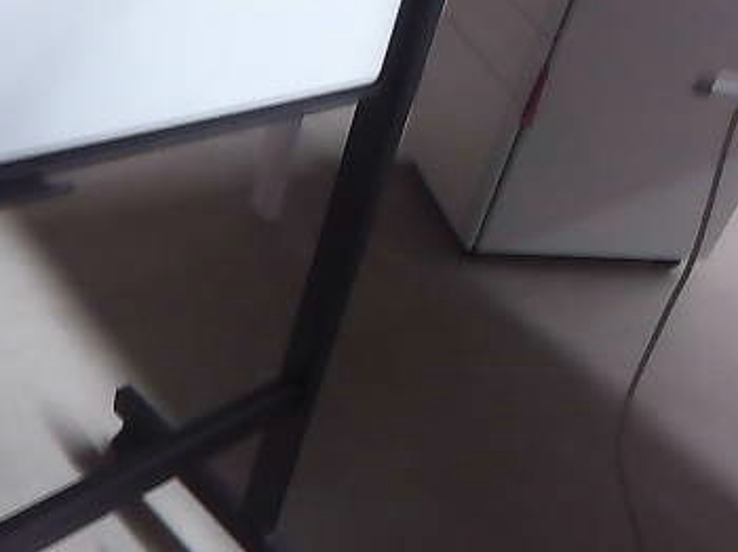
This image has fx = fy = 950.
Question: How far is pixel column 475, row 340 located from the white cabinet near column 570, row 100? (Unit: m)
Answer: about 0.44 metres

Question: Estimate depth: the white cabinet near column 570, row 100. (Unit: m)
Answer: about 1.67 metres

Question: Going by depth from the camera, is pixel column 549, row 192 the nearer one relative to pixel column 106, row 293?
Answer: no

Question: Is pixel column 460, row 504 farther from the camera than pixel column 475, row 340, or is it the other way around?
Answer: pixel column 475, row 340

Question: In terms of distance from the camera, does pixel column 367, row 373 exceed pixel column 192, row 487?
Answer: yes

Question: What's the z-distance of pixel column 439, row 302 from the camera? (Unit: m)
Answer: about 1.73 metres

